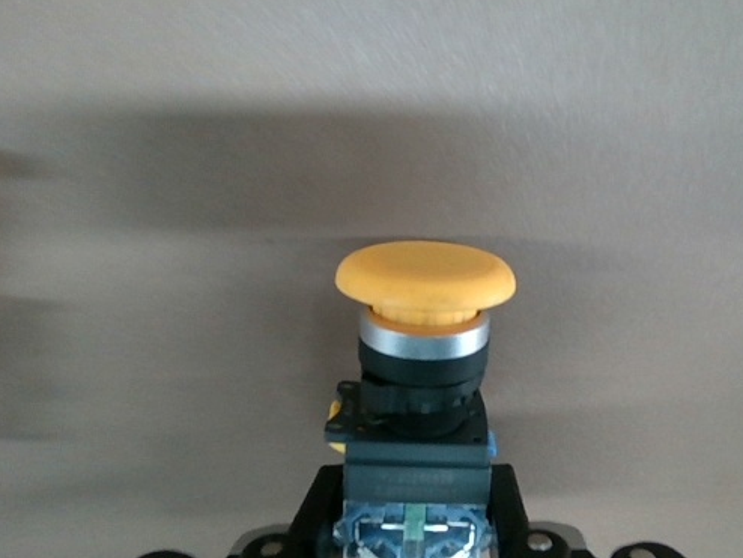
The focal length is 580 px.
The yellow button at (412, 282) is how far from the camera? I need it in inches. Round it. 5
